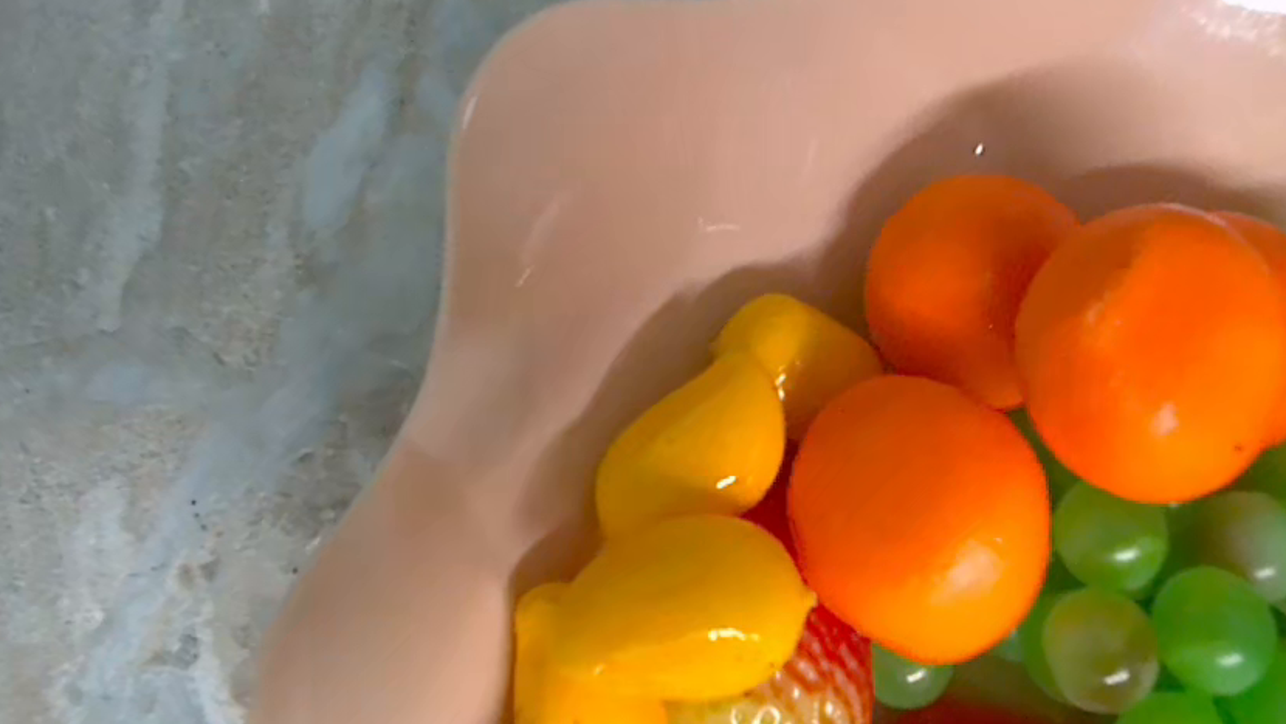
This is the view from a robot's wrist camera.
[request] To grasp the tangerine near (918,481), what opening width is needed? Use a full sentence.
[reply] The tangerine near (918,481) measures 43 millimetres across.
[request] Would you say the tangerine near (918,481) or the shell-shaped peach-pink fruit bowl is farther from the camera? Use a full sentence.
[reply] In this photo, of the tangerine near (918,481) and the shell-shaped peach-pink fruit bowl, the more distant one is the shell-shaped peach-pink fruit bowl.
